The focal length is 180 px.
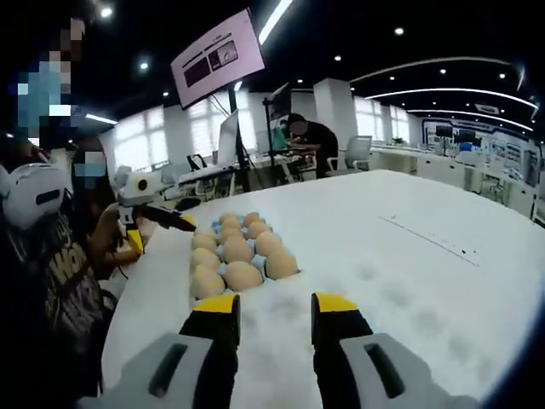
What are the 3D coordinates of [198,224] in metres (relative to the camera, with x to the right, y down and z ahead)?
(-0.217, 0.040, 0.479)

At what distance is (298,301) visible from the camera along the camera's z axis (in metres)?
0.170

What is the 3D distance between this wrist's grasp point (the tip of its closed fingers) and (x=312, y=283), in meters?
0.075

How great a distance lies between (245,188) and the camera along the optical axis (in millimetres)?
941

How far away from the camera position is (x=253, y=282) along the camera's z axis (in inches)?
7.76

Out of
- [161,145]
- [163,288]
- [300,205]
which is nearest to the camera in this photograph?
[163,288]

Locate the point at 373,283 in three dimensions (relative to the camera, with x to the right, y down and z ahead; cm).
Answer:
(11.3, 8.4, 17.3)

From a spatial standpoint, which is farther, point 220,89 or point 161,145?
point 161,145

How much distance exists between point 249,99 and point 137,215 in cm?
461.9

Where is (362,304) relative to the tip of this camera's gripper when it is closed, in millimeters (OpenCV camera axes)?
(78, 41, 22)

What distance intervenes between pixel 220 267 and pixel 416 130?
8273mm

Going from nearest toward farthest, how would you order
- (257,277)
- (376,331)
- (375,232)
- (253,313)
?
(376,331) < (253,313) < (257,277) < (375,232)

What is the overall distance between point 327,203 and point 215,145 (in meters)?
4.194

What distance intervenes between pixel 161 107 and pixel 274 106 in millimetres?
3490

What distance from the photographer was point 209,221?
0.495 metres

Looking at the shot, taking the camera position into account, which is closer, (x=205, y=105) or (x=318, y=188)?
(x=318, y=188)

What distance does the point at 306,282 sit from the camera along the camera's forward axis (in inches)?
7.59

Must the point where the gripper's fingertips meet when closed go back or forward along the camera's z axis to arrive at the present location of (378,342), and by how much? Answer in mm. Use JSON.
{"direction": "back", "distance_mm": 82}

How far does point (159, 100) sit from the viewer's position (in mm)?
3154

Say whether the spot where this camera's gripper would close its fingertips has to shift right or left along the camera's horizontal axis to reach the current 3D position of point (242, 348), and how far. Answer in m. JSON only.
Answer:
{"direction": "left", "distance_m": 0.040}

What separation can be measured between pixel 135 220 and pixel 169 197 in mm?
4060

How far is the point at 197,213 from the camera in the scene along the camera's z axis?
57.0 cm

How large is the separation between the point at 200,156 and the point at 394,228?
2716mm

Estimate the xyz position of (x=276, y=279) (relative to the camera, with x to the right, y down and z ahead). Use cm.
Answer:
(0.1, 8.3, 20.5)

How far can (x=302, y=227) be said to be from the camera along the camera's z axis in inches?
15.53

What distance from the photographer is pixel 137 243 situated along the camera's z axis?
0.682 feet

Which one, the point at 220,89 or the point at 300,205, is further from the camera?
the point at 220,89
